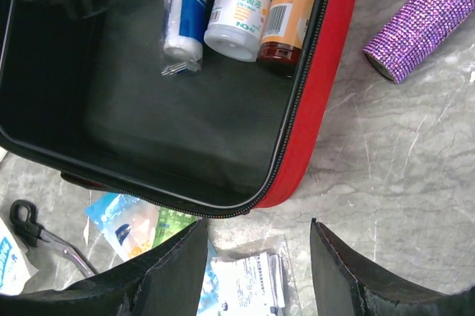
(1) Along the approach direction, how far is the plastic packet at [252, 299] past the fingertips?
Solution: 1.7 cm ahead.
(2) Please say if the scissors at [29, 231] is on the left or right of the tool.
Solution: The answer is left.
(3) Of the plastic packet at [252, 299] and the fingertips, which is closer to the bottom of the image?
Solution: The plastic packet at [252, 299] is closer to the bottom edge than the fingertips.
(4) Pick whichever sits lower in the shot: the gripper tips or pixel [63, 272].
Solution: In the shot, pixel [63, 272] appears lower than the gripper tips.
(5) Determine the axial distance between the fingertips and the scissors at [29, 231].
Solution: 10.7 cm in the pointing direction.
